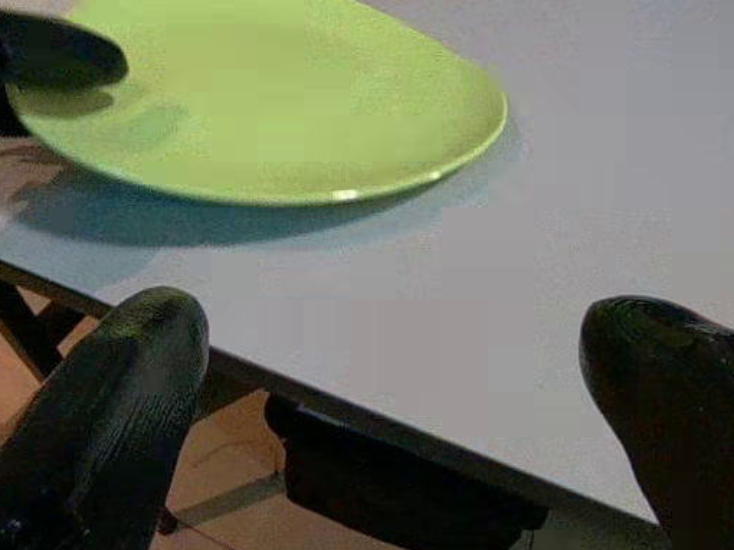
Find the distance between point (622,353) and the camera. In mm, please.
About 90 mm
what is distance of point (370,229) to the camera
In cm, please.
About 23.8 cm
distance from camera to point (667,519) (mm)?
About 83 mm
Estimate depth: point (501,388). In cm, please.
About 19.3 cm
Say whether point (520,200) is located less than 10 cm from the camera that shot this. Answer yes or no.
No
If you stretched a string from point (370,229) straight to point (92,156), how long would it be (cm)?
About 11.5 cm
